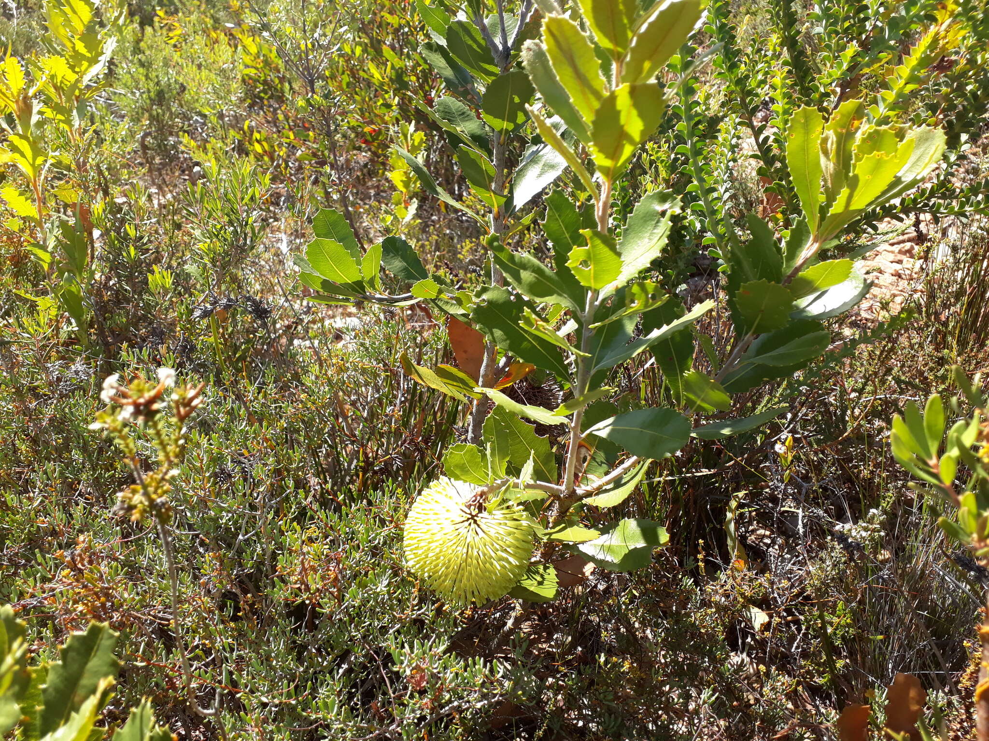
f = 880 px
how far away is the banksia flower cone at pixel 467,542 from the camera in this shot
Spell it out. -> Five hundred fifty-eight millimetres.
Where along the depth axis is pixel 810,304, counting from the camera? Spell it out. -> Five hundred ninety-six millimetres.
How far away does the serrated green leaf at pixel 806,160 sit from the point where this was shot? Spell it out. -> Five hundred fifty-three millimetres.
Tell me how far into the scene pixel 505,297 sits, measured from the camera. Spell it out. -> Five hundred seventy-three millimetres.
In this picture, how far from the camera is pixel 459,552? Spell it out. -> Five hundred fifty-four millimetres.
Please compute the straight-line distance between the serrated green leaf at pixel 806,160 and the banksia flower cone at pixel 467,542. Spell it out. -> Three hundred twenty-two millimetres.
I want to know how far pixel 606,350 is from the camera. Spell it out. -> Five hundred seventy millimetres.
